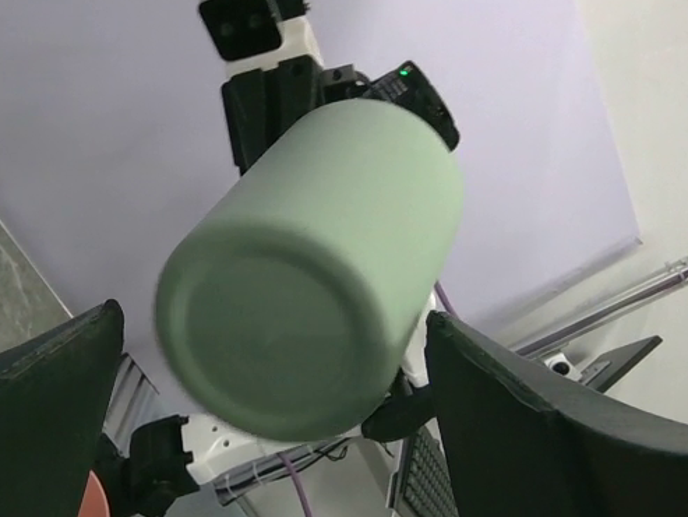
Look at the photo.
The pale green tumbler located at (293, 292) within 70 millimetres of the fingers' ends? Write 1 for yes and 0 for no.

1

